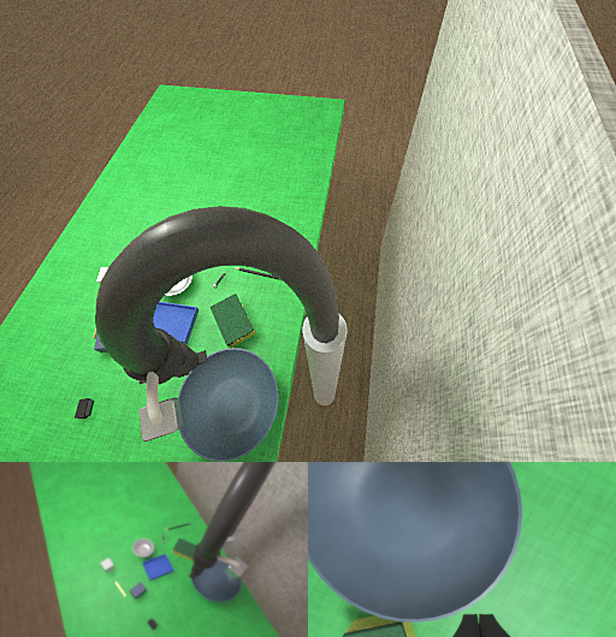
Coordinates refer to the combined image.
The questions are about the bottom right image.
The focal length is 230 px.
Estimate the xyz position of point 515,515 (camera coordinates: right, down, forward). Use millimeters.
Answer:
(42, -28, 181)

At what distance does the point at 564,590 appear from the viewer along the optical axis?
236 mm

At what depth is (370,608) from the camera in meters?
0.203

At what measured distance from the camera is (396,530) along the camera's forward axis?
0.702ft

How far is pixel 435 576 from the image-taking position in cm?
22.1

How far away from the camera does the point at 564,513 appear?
0.702 ft

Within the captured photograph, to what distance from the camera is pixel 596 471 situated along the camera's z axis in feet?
0.666

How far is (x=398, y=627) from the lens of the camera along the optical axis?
0.215 meters

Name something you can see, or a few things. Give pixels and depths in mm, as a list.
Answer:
- bowl (407, 507): 208 mm

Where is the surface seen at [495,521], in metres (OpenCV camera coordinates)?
(0.029, -0.025, 0.197)

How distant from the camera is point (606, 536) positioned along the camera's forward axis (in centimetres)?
22.0
